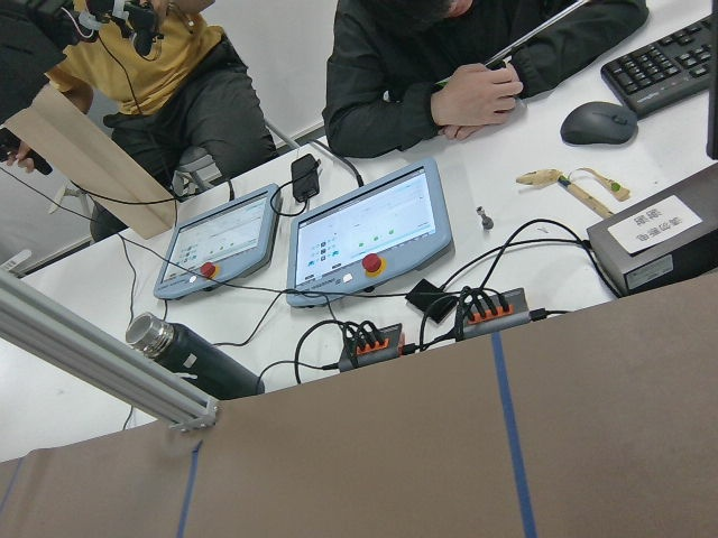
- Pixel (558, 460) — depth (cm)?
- Maybe 44.7 cm.
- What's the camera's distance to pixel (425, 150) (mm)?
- Maybe 962 mm.
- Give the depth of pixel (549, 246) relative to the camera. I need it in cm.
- I'd say 70.7 cm.
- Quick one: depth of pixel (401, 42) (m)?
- 0.996 m from the camera.
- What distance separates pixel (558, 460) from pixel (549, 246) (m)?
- roughly 0.336 m
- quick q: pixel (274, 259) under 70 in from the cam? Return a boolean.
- True
